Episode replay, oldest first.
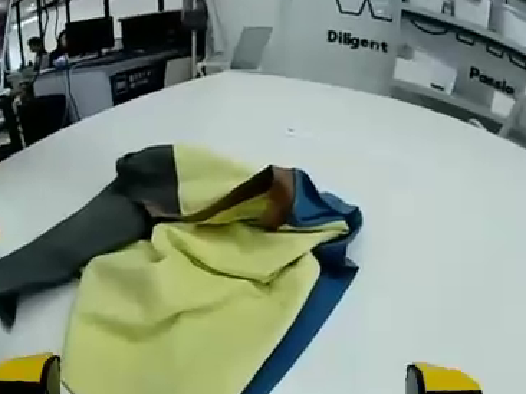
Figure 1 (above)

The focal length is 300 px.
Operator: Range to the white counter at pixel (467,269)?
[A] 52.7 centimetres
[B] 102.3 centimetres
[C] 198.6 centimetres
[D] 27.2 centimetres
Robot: D
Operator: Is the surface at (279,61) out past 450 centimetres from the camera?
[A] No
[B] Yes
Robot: A
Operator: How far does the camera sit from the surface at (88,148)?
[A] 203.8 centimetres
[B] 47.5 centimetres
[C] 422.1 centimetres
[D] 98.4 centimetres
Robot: B
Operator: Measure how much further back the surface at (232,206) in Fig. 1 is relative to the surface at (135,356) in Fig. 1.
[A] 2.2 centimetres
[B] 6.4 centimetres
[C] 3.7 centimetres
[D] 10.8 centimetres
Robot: D
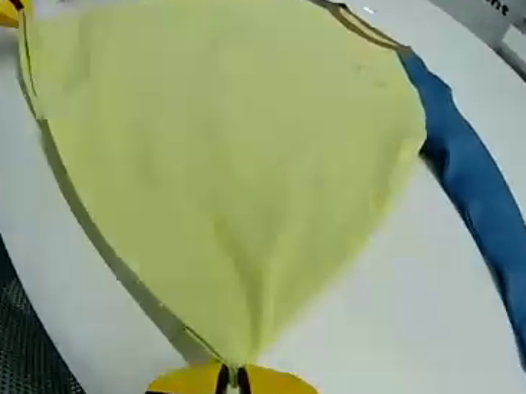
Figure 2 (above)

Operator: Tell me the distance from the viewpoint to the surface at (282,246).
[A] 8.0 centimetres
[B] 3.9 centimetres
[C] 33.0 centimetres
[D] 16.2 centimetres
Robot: D
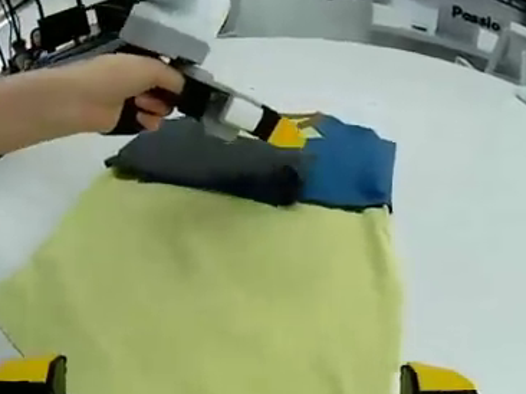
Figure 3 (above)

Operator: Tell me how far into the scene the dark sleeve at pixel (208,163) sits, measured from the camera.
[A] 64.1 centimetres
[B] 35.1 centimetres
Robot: B
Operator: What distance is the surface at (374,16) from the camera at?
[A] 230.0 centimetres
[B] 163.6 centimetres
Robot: B
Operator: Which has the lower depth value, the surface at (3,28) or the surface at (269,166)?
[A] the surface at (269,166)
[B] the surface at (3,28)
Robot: A
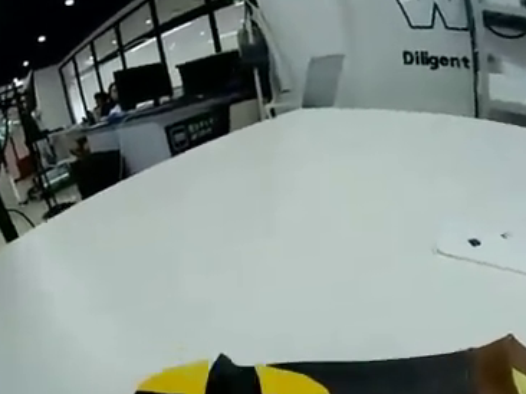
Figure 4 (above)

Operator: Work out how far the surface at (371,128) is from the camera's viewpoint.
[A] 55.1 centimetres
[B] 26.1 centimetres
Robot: A
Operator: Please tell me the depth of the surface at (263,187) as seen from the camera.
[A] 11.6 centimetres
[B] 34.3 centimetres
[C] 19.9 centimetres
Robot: B
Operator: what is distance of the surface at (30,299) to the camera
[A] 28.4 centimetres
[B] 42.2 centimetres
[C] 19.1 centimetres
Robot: C
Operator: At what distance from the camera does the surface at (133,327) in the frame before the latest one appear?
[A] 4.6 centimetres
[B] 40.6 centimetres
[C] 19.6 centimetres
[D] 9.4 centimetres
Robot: C
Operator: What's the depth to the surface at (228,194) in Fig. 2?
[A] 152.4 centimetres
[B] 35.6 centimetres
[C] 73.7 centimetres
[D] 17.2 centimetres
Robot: D
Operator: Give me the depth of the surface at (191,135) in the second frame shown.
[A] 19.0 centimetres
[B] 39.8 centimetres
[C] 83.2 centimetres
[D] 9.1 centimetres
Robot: A
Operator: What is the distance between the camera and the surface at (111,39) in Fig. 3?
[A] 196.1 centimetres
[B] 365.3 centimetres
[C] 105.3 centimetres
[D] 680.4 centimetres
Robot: A
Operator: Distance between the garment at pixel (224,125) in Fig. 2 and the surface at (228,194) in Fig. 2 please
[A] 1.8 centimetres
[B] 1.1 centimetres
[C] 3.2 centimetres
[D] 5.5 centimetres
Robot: D
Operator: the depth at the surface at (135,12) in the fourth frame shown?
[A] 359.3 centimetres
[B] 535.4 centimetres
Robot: A
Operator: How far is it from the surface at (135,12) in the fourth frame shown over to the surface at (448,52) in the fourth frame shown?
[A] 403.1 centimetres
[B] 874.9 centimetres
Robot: A
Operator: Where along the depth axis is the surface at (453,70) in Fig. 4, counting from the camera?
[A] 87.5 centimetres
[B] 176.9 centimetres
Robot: B
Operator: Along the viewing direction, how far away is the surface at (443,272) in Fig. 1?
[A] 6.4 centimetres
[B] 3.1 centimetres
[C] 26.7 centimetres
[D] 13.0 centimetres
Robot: C
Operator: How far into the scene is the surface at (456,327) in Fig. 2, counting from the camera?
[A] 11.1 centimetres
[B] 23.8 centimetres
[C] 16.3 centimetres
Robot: C
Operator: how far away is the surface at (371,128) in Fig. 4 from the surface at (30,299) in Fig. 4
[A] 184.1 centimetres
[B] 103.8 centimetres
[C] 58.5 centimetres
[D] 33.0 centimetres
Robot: C
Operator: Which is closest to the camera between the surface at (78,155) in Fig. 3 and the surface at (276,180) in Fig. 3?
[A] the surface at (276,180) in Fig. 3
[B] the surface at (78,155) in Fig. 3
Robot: A
